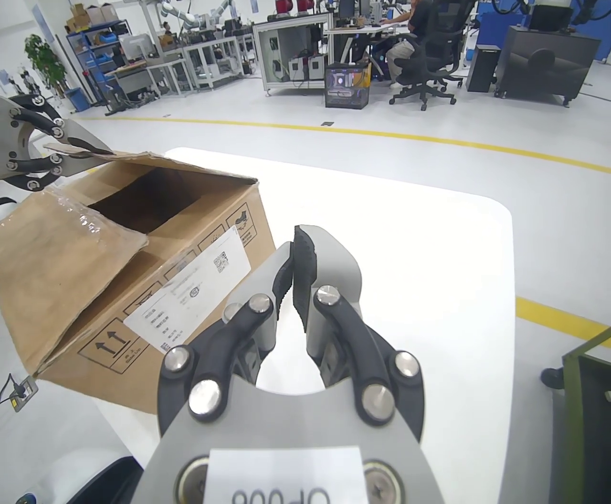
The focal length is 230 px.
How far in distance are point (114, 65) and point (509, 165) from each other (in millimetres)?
6728

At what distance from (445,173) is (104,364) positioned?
1.893 m

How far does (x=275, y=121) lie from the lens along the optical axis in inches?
101.78

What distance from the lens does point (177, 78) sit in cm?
433.0

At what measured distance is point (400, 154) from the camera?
1.760m

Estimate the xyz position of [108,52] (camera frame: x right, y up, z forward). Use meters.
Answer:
(-3.841, 3.930, 4.298)

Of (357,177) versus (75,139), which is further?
(357,177)

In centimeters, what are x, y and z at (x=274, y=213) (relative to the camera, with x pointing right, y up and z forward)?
(-4.6, 6.4, 47.6)

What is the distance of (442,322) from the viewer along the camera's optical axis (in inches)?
10.89

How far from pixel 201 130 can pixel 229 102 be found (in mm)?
1061

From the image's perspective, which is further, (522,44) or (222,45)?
(222,45)

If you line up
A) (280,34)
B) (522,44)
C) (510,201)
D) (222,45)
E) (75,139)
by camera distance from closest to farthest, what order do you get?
(75,139) < (510,201) < (522,44) < (280,34) < (222,45)

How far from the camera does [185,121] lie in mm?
3079

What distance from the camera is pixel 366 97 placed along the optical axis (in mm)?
2533

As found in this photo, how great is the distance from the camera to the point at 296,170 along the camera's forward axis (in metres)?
0.581

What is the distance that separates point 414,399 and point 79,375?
22.9cm

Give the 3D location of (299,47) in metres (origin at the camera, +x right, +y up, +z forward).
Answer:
(0.041, 2.731, 3.059)

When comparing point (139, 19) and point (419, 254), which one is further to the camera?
point (139, 19)

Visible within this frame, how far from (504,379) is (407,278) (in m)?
0.152

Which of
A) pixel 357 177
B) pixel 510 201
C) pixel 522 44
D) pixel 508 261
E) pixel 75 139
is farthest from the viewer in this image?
pixel 522 44

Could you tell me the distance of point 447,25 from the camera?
192.7 cm

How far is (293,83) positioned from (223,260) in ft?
11.866

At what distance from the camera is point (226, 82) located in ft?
14.872
